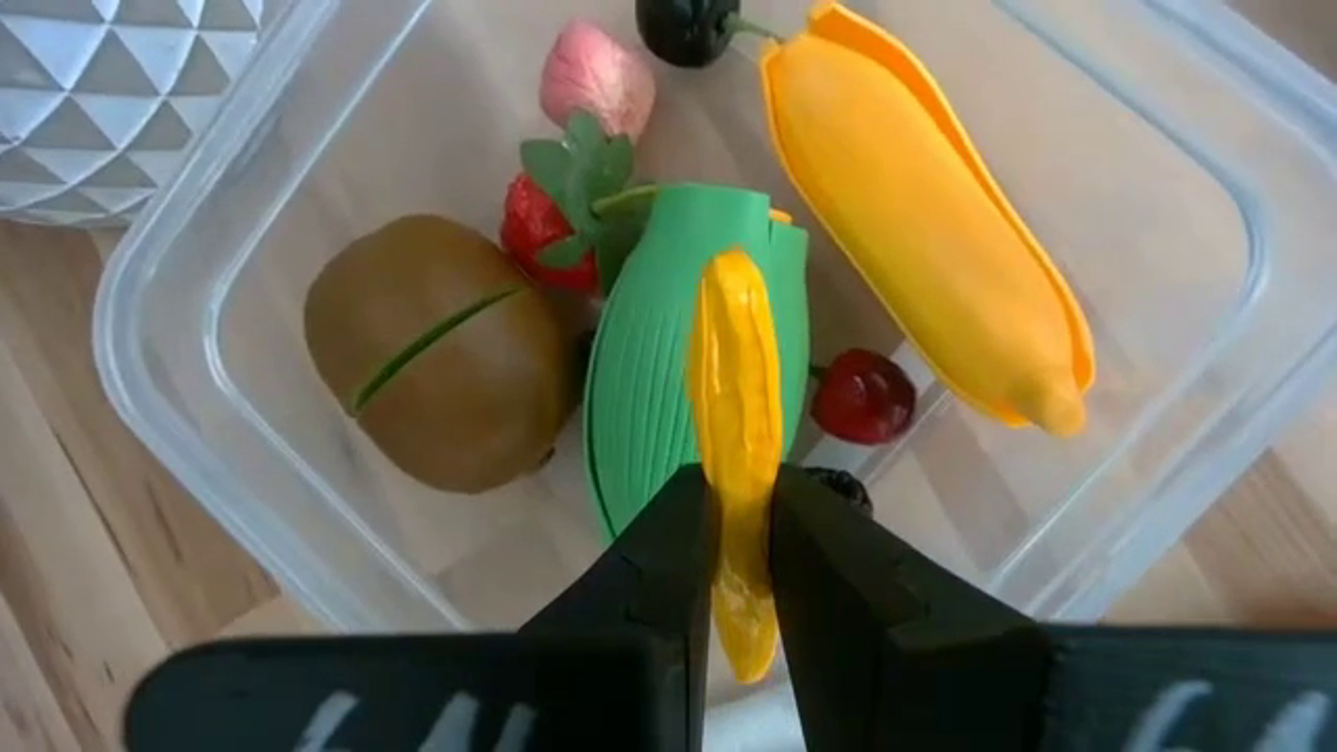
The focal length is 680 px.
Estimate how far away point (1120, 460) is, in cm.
16.4
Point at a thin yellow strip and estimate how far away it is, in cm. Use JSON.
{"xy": [730, 408], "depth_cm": 9.6}
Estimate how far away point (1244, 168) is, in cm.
15.8
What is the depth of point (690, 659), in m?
0.063
